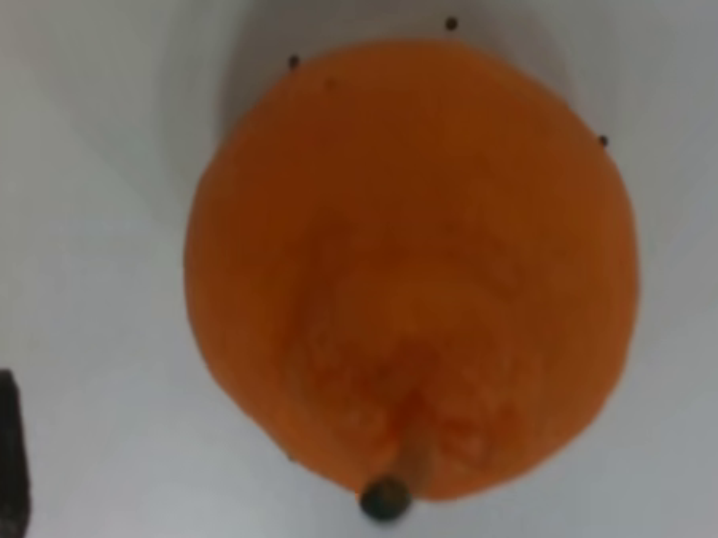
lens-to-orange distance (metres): 0.144
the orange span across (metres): 0.079
